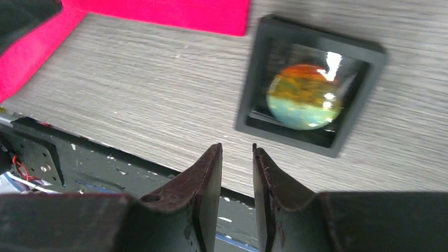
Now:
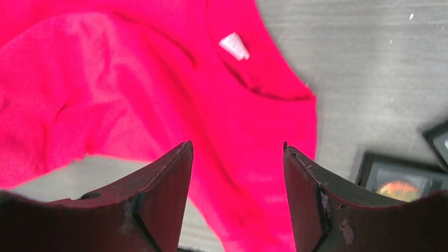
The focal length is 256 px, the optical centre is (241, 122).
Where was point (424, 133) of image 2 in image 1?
out of view
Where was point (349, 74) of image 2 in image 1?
out of view
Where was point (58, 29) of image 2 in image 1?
out of view
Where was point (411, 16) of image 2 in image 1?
out of view
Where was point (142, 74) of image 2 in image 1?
out of view
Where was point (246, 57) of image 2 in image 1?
out of view
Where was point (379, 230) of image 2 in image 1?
on the gripper
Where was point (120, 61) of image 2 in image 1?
out of view
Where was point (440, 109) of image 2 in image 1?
out of view
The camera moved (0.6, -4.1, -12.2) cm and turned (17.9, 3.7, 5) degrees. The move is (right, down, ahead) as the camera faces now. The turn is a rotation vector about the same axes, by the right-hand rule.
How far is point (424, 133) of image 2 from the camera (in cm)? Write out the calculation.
In image 1: out of view, so can't triangulate
Depth by eye ≈ 23.5 cm
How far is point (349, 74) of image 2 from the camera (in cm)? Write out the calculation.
In image 1: out of view, so can't triangulate
Depth by eye ≈ 24.2 cm
